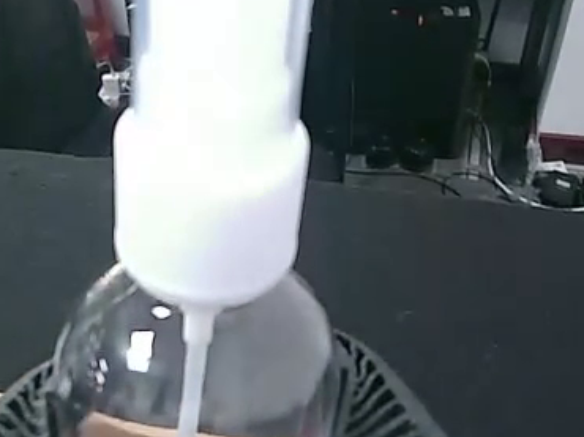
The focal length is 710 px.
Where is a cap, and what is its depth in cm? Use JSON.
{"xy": [212, 139], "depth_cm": 8.1}
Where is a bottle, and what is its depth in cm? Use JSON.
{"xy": [198, 384], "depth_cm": 9.9}
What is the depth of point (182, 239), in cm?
8.7
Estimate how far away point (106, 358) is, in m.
0.102
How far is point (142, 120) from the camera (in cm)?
8.3
